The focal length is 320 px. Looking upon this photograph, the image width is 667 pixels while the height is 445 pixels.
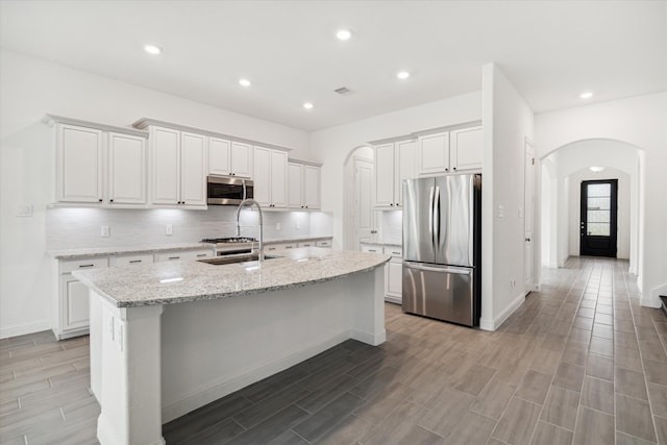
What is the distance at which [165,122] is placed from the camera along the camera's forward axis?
4.12 metres

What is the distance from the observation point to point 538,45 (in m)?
3.24

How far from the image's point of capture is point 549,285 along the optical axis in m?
6.12

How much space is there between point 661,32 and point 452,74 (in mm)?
1871

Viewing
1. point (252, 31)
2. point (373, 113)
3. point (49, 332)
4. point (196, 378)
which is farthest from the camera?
point (373, 113)

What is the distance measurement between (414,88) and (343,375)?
12.2 feet

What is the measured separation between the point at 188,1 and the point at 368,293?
298 centimetres

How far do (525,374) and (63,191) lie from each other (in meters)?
4.92

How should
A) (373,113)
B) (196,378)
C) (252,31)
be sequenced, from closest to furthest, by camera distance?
(196,378) → (252,31) → (373,113)

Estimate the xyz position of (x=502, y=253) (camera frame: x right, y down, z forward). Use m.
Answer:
(2.15, 0.40, 4.04)

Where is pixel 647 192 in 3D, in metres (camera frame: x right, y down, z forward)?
(4.52, -0.43, 4.56)

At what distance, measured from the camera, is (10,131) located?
11.3ft

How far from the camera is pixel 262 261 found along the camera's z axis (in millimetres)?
2775

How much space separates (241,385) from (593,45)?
4.59 metres

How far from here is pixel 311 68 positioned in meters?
3.75

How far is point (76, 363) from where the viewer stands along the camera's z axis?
2854mm

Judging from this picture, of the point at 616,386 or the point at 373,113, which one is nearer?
the point at 616,386

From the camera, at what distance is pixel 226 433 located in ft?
6.27

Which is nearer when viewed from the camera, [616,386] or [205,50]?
[616,386]

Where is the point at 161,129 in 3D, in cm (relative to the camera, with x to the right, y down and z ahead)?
(-226, -121, 415)

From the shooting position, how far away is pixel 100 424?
187 centimetres

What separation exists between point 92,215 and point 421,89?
180 inches
